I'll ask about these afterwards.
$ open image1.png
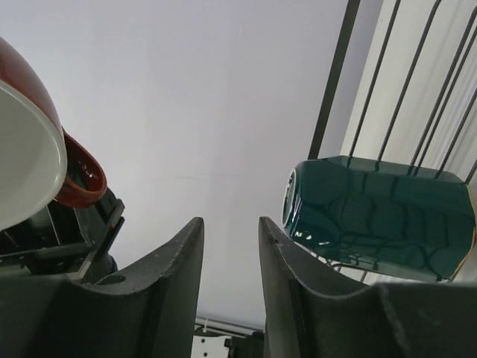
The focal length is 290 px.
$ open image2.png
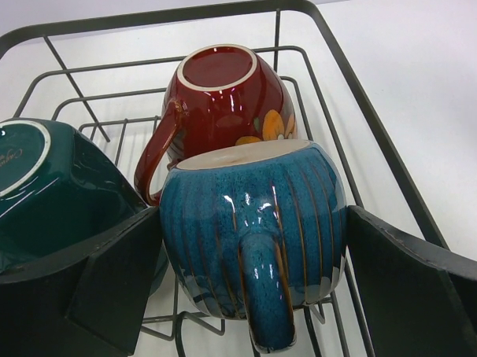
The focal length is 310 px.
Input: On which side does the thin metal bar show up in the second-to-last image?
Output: right
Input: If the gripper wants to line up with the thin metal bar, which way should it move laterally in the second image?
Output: left
